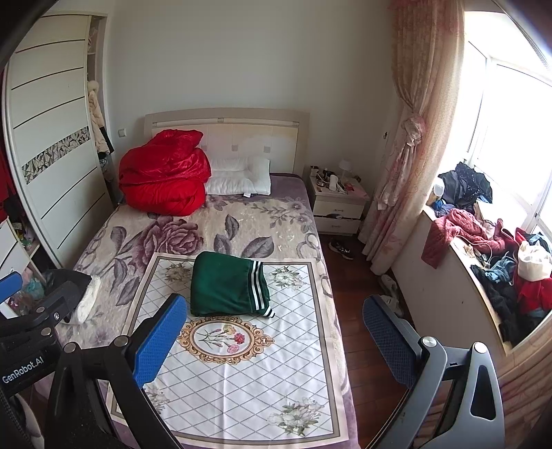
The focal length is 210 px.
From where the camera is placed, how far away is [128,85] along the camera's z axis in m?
1.41

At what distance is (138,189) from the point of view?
1322 mm

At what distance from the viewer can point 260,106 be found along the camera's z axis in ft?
5.66

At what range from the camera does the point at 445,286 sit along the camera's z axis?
1.08m

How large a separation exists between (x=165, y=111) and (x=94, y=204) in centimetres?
122.6

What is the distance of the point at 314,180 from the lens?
2.03 meters

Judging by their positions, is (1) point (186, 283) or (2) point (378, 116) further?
(2) point (378, 116)

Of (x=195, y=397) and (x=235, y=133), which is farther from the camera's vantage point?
(x=235, y=133)

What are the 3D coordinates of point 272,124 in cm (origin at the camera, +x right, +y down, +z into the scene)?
(3.0, -103.8, 180.0)

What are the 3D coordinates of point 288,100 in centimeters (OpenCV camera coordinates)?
(18.1, -125.5, 169.7)

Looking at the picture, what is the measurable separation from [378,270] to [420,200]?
2.544ft

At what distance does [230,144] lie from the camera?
73.57 inches

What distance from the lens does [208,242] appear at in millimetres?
1310

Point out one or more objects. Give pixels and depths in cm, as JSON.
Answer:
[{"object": "wooden floor", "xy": [359, 286], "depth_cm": 168.4}]

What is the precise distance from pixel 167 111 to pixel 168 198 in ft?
3.50

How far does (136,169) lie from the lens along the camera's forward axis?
1352 millimetres

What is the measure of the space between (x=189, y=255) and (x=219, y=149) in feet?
3.78

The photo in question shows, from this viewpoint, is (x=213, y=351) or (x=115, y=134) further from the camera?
(x=115, y=134)
